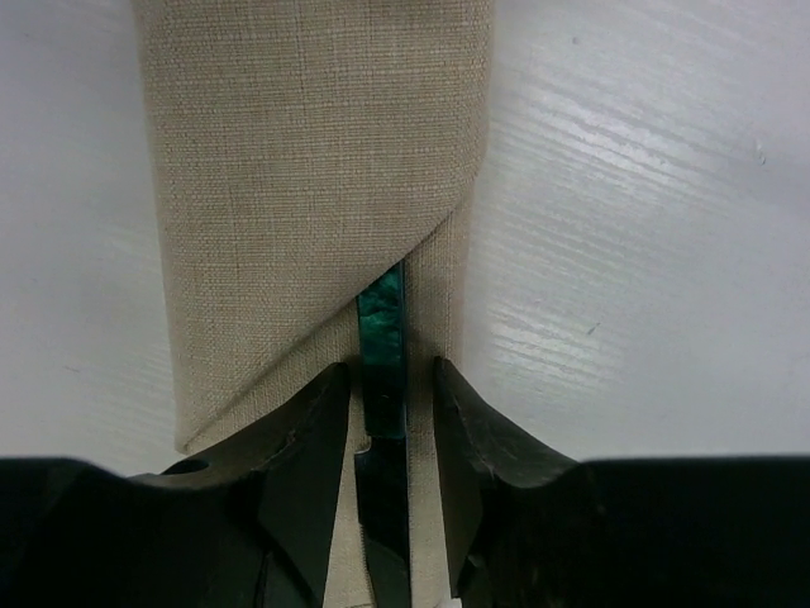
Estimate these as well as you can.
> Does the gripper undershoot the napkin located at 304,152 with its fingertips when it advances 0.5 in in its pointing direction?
Yes
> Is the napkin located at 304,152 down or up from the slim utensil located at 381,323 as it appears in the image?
Up
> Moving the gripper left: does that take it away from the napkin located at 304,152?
No
